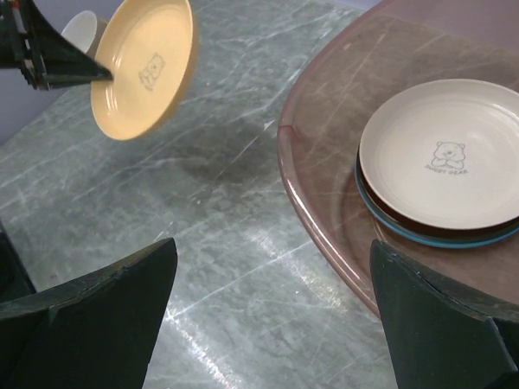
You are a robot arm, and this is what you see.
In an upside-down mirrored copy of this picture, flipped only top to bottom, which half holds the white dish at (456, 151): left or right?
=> right
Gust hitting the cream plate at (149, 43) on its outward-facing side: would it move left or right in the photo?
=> right
